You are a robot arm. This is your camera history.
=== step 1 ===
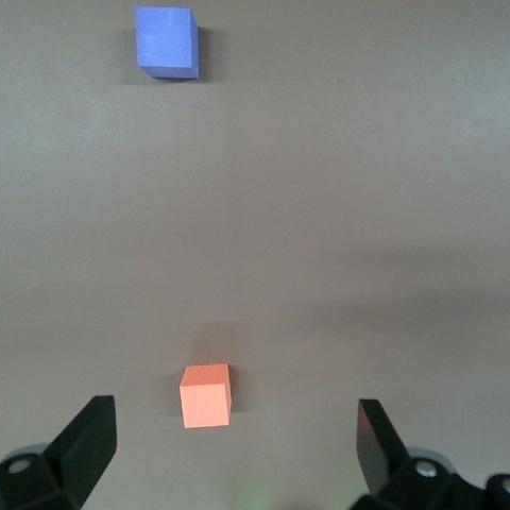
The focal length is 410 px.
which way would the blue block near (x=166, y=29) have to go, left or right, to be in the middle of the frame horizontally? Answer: right
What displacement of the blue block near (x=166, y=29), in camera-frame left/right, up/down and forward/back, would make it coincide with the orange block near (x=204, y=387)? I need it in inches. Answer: right by 1.0 in, down by 16.4 in and forward by 4.1 in
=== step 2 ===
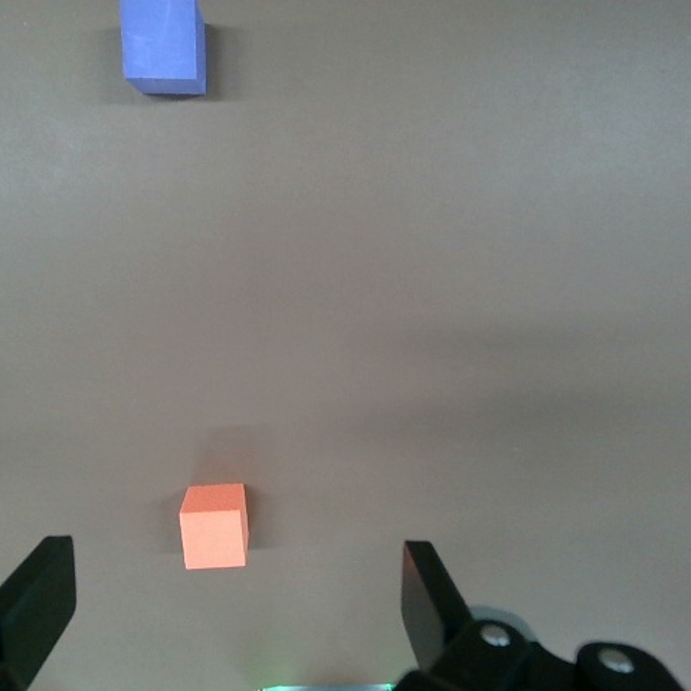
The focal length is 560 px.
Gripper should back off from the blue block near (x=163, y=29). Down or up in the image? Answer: down
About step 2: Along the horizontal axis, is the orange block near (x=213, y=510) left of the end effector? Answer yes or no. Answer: yes
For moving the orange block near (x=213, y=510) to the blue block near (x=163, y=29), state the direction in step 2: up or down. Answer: up
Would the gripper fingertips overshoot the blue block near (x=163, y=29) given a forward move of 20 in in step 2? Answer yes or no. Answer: yes
